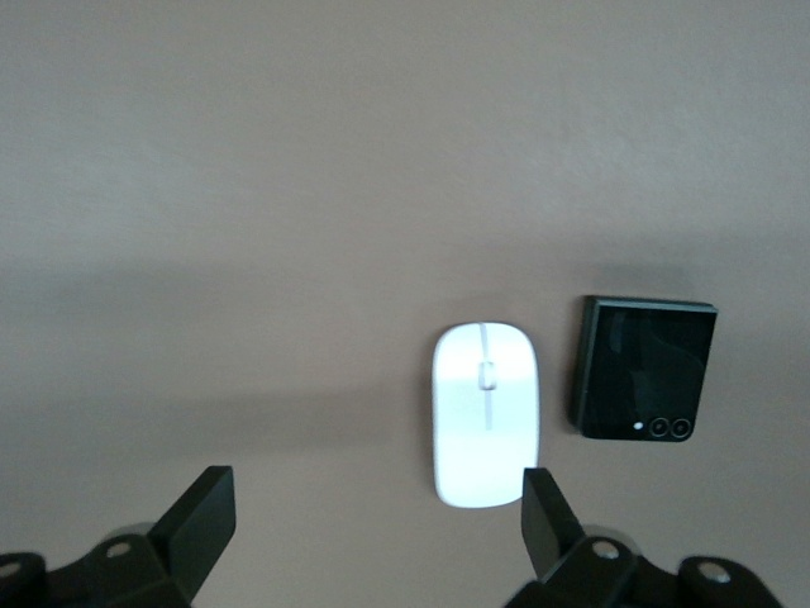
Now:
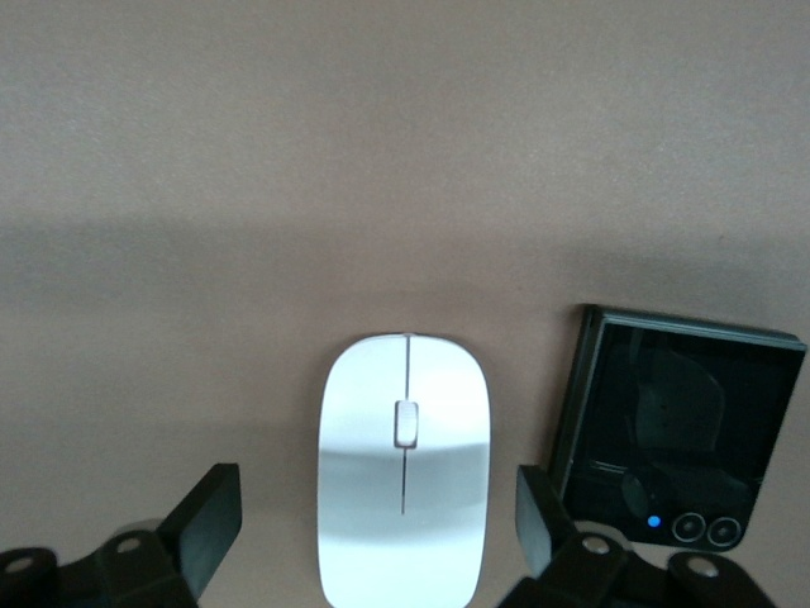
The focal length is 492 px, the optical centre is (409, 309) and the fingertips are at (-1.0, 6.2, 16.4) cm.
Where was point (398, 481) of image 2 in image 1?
[483, 410]
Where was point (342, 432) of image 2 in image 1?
[448, 384]
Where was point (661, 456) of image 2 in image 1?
[639, 385]
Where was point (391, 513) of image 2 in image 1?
[481, 428]
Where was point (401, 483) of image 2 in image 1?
[485, 411]
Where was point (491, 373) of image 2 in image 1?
[532, 343]
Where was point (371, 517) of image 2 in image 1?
[469, 433]
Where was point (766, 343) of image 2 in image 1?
[694, 310]
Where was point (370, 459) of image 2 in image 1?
[465, 399]
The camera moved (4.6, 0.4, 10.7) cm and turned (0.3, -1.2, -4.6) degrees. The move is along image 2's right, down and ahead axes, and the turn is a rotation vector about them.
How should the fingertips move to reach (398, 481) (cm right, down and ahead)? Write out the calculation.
Same point in image 1: (483, 410)
Lens distortion: small
With the camera's turn undone = (483, 410) rotated by (-0.3, 1.2, 4.6) degrees = (485, 419)
Parallax in x = 485 - 398 = 87 px
Pixels from centre = 485 - 409 = 76 px
Depth = (focal length · move right - pixels from centre · move ahead) / parallax = (492 · 4.6 - 76 · 10.7) / 87 = (2263.2 - 813.2) / 87 = 1450 / 87 = 16.7 cm
Right of the camera = (x - centre x) · depth / focal length = (398 - 409) · 16.7 / 492 = -0.4 cm
Down from the camera = (y - centre y) · depth / focal length = (481 - 309) · 16.7 / 492 = 5.8 cm
Offset = (right, down, depth) - fingertips = (-0.4, 5.8, 16.7) - (-1.0, 6.2, 16.4) = (0.6, -0.4, 0.3) cm
Between the fingers? yes
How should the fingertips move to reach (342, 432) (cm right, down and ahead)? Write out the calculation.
Same point in image 1: (448, 384)
Lens distortion: small
With the camera's turn undone = (448, 384) rotated by (-0.3, 1.2, 4.6) degrees = (452, 390)
Parallax in x = 452 - 342 = 110 px
Pixels from centre = 452 - 409 = 43 px
Depth = (focal length · move right - pixels from centre · move ahead) / parallax = (492 · 4.6 - 43 · 10.7) / 110 = (2263.2 - 460.1) / 110 = 1803.1 / 110 = 16.4 cm
Right of the camera = (x - centre x) · depth / focal length = (342 - 409) · 16.4 / 492 = -2.2 cm
Down from the camera = (y - centre y) · depth / focal length = (432 - 309) · 16.4 / 492 = 4.1 cm
Offset = (right, down, depth) - fingertips = (-2.2, 4.1, 16.4) - (-1.0, 6.2, 16.4) = (-1.2, -2.1, 0.0) cm
Between the fingers? no
